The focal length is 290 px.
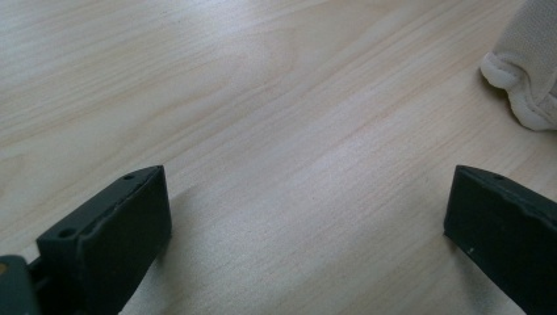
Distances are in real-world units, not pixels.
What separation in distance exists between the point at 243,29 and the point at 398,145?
95mm

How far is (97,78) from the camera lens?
0.132m

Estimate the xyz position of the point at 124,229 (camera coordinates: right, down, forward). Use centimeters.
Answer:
(-3.5, 1.6, 6.5)

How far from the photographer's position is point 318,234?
0.327ft

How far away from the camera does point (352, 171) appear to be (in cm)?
11.0

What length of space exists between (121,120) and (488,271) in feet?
0.449

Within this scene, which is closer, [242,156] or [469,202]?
[469,202]

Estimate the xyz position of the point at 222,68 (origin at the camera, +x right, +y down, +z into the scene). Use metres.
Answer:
(-0.026, -0.042, 0.134)

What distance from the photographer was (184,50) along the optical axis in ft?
0.457

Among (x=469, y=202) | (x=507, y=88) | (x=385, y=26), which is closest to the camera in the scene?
(x=469, y=202)

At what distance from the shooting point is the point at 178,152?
0.114 meters

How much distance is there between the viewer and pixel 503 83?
118 mm

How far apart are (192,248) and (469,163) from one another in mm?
110

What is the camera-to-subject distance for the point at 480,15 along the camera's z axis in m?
0.151

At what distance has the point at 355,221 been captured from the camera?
102 mm

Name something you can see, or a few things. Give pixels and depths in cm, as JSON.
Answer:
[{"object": "pouch", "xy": [524, 72], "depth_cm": 11.1}]

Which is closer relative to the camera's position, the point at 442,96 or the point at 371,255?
the point at 371,255
